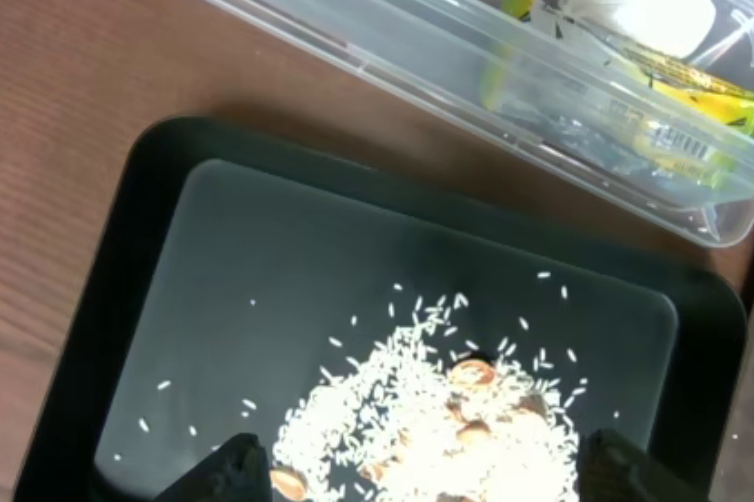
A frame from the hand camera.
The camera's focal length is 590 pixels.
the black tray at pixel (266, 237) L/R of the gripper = left
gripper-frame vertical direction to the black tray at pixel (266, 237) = down
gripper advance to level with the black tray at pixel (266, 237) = 0.18 metres
